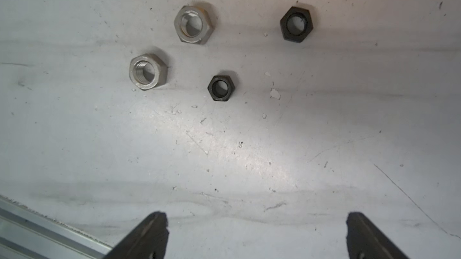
Operator: Please work out how wide the silver-grey nut at (193, 22) is. Use inches.
Robot: 1.1
